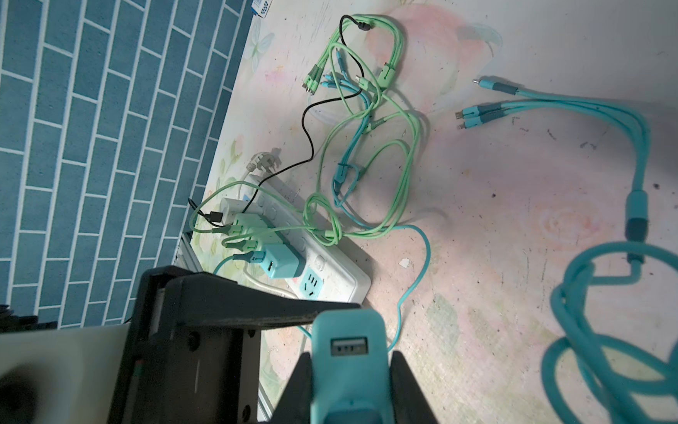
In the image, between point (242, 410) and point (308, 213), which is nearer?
point (242, 410)

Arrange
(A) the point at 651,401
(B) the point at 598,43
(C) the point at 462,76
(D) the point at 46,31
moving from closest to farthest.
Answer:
(A) the point at 651,401 < (B) the point at 598,43 < (C) the point at 462,76 < (D) the point at 46,31

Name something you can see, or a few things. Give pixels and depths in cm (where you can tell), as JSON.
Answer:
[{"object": "white power strip", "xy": [332, 271], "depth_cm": 30.8}, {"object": "teal cable", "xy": [614, 334]}]

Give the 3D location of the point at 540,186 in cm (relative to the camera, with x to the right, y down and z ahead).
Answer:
(16.3, -1.9, 20.5)

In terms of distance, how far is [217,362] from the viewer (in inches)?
4.68

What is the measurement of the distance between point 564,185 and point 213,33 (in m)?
0.703

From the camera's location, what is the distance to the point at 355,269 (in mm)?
299

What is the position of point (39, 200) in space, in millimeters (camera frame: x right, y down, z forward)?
(-593, -22, 543)

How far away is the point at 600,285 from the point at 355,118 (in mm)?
279

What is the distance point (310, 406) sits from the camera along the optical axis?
0.249 ft

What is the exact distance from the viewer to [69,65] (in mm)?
496

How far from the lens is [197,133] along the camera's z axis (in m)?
0.669

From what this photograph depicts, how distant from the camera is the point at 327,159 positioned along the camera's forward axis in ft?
1.247

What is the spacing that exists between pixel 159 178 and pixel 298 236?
1.642 ft

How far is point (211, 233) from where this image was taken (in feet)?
2.054

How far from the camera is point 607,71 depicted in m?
0.185

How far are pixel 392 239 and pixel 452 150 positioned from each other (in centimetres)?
10.7

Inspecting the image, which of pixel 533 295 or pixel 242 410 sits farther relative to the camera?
pixel 533 295
